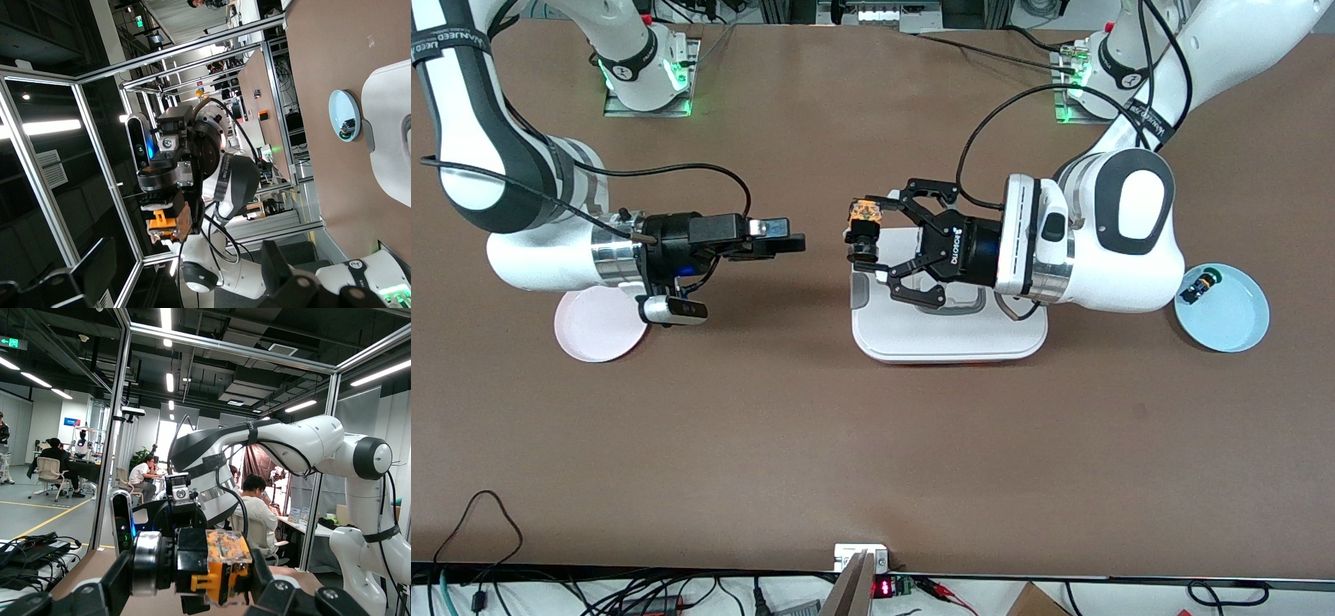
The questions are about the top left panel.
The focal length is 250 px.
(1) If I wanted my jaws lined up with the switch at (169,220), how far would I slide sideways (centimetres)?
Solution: left by 3.0
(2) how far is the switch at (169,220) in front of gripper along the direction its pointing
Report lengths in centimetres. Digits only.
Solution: 11.1
